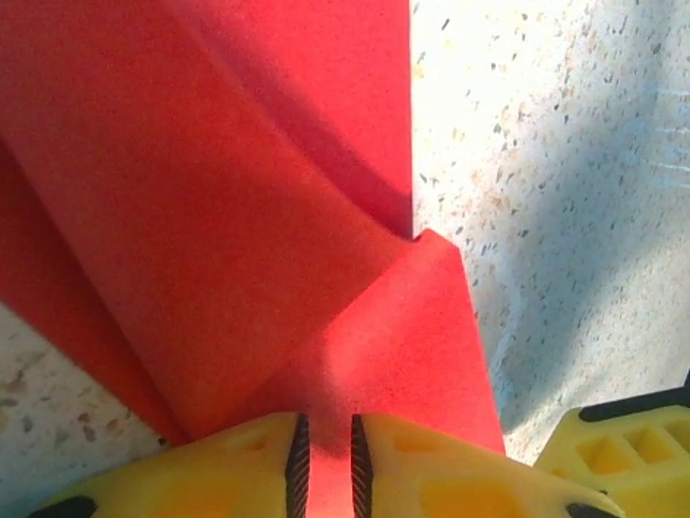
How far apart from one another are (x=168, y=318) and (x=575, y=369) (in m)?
0.198

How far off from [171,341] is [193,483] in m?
0.018

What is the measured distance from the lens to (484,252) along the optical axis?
5.25 inches

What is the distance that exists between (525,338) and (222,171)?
13.1 cm

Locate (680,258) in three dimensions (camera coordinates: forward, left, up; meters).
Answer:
(0.334, -0.193, 0.001)

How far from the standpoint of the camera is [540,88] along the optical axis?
5.12 inches

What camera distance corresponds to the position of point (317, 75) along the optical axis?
0.244 ft

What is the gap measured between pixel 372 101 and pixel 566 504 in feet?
0.189

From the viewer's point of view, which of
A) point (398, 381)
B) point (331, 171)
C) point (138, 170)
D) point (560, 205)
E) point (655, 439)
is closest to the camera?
point (138, 170)

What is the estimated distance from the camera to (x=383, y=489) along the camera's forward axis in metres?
0.067

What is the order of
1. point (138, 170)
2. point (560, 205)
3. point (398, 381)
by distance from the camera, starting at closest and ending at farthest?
point (138, 170), point (398, 381), point (560, 205)

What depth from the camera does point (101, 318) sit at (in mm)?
63

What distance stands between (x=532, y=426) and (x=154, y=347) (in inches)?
6.72

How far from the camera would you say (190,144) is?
0.204 feet

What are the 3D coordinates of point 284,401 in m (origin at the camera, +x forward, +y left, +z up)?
(0.088, 0.009, -0.022)

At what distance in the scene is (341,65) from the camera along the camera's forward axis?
7.7 cm

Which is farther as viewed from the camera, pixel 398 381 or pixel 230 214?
pixel 398 381

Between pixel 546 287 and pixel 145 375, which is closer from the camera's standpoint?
pixel 145 375

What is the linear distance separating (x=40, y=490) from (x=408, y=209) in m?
0.068

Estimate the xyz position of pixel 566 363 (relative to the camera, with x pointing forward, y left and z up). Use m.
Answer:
(0.215, -0.082, -0.038)

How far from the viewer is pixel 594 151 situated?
0.170m

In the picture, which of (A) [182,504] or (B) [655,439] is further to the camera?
(B) [655,439]

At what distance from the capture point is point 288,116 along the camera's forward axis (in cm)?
7.3
